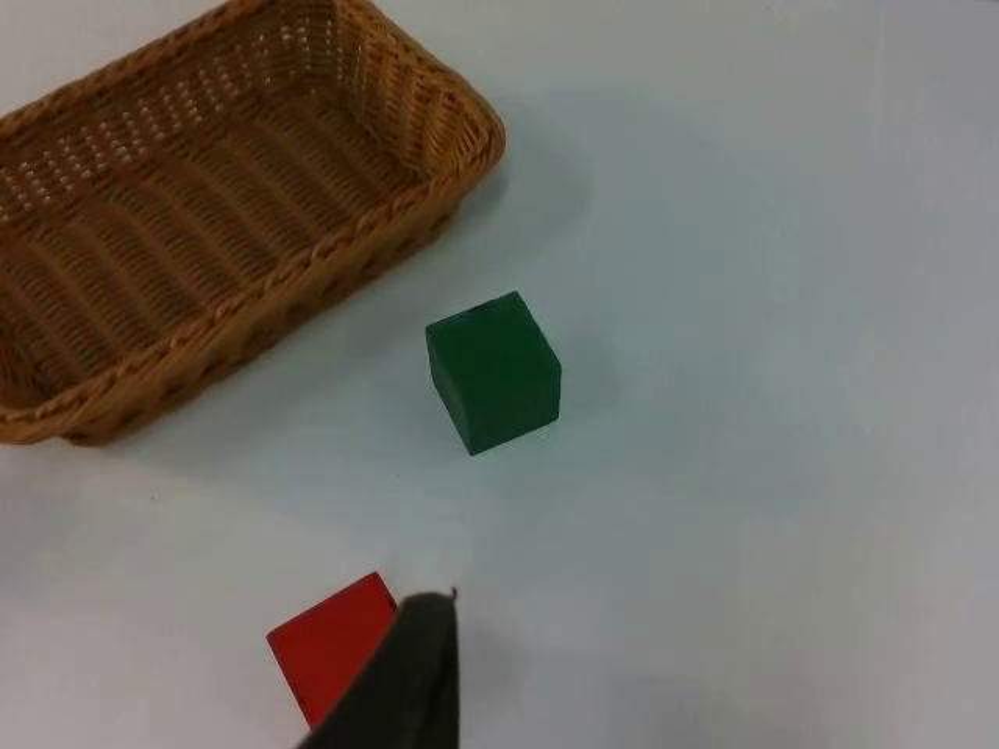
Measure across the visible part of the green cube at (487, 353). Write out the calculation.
True size ≈ 6.6 cm
Edge pixels: (468, 309), (523, 434)
Size in the image = √((523 - 468)² + (434 - 309)²) = 137 px
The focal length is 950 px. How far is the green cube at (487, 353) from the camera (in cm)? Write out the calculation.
Depth = focal length × true size / size in the image = 950 × 6.6 / 137 = 45.8 cm
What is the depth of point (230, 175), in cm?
54.4
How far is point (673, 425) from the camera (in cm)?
46.5
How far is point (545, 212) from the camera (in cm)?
53.9
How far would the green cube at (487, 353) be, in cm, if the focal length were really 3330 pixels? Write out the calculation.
Depth = focal length × true size / size in the image = 3330 × 6.6 / 137 = 160.4 cm
